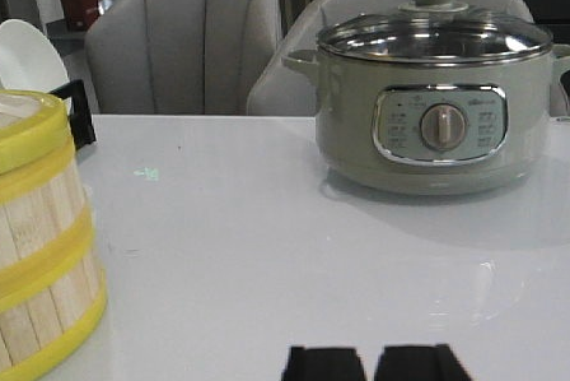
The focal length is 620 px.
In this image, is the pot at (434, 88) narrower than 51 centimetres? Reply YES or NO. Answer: YES
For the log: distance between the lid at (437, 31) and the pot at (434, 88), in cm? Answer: 8.4 centimetres
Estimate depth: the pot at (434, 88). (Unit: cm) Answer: 54.6 centimetres
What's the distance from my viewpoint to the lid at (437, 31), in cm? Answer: 59.8 centimetres
